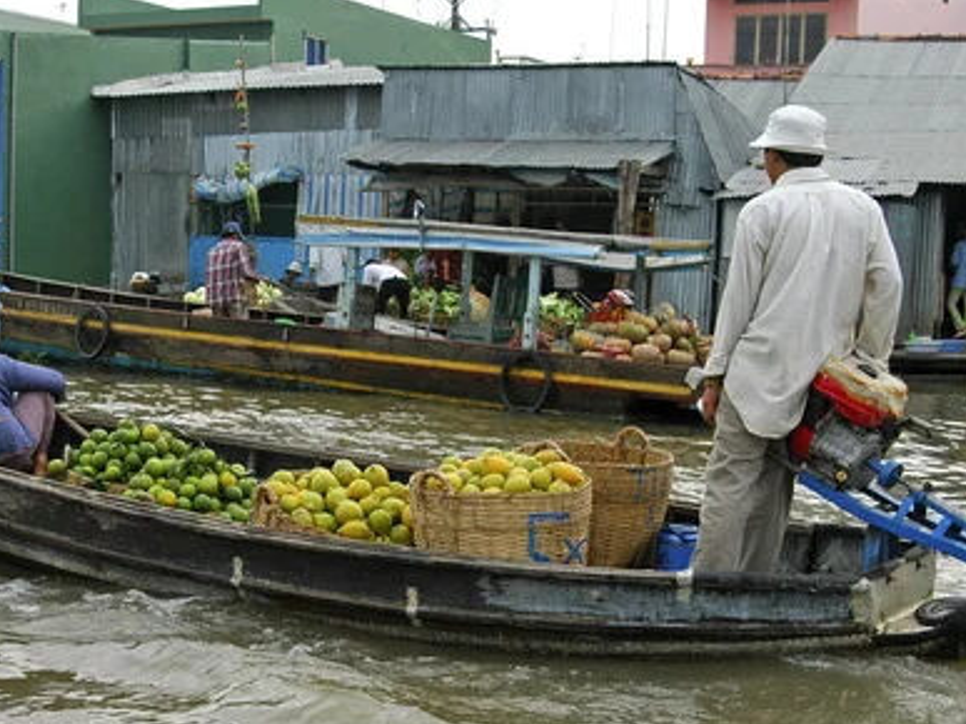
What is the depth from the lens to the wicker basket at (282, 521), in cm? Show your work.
Edges: (257, 487), (317, 535)
True span parallel to the image plane ≈ 35.1 cm
Span in the image = √((317 - 257)² + (535 - 487)²) = 77 px
Focal length ≈ 1690 px
Depth = focal length × true span / span in the image = 1690 × 35.1 / 77 = 770.4 cm
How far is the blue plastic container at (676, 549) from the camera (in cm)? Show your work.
Edges: (676, 522), (676, 571)
True span parallel to the image plane ≈ 22.1 cm
Span in the image = 571 - 522 = 49 px
Depth = focal length × true span / span in the image = 1690 × 22.1 / 49 = 762.2 cm
